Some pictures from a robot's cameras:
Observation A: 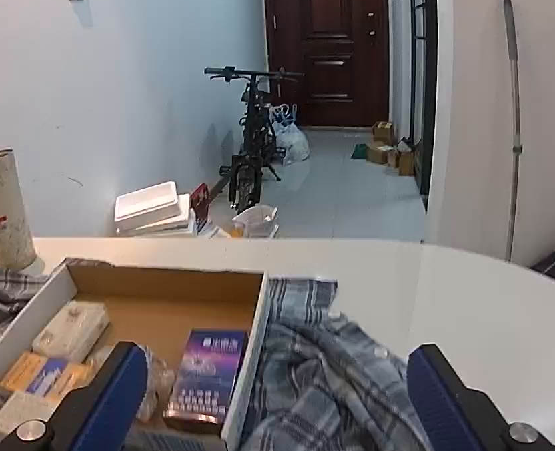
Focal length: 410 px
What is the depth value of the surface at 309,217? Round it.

2.4 m

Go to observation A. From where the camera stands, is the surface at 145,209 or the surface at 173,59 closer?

the surface at 145,209

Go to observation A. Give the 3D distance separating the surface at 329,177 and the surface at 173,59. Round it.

1.4 m

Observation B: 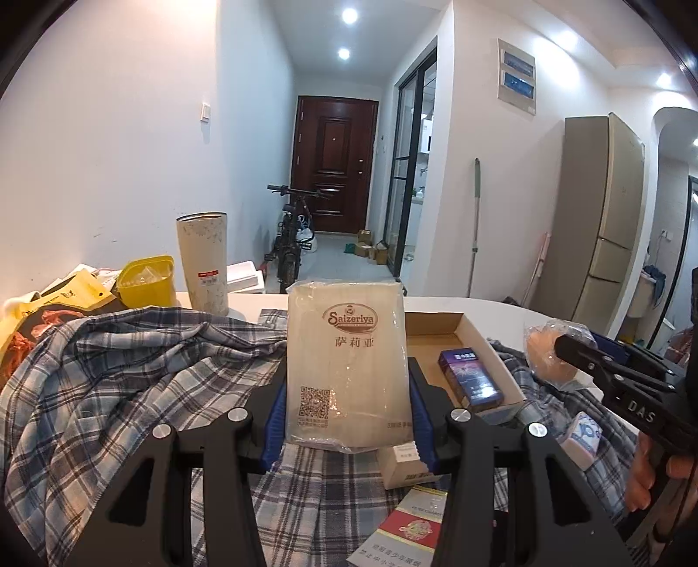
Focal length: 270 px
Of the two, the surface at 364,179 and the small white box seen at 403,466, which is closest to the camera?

the small white box seen at 403,466

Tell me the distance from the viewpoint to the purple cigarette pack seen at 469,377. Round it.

0.3 m

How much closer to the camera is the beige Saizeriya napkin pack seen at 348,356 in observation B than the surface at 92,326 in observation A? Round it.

0.3 m

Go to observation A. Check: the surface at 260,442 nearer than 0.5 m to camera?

yes

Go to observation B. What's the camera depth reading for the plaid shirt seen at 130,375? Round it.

0.2 m

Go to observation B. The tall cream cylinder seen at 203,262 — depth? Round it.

0.4 m

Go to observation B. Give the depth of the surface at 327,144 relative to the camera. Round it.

3.6 m

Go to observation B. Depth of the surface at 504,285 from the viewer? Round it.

1.7 m

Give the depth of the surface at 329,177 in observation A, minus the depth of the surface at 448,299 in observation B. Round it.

2.4 m

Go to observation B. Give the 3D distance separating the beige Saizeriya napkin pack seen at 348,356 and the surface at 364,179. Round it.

4.1 m

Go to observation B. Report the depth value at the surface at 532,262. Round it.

1.6 m

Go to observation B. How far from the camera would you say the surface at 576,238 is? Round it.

1.3 m

